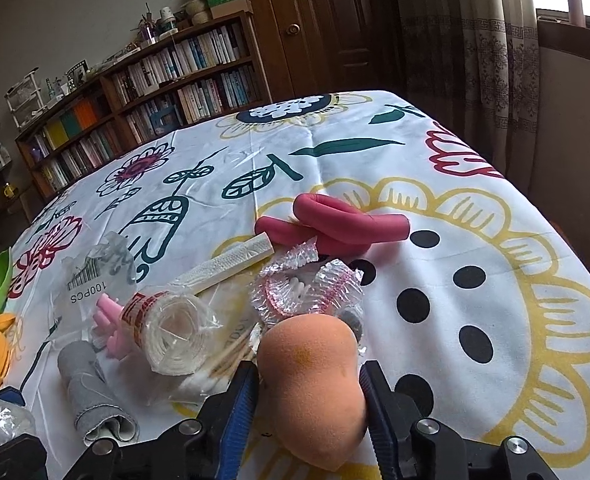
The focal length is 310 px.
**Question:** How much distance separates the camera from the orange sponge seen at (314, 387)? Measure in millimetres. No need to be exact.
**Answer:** 90 millimetres

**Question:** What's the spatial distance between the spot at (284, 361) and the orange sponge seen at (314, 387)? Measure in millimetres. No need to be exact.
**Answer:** 14 millimetres

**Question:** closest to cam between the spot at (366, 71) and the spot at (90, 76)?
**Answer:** the spot at (90, 76)

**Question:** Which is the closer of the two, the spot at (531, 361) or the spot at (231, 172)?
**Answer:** the spot at (531, 361)

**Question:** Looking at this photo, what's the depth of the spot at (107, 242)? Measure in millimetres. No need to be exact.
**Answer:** 260 millimetres

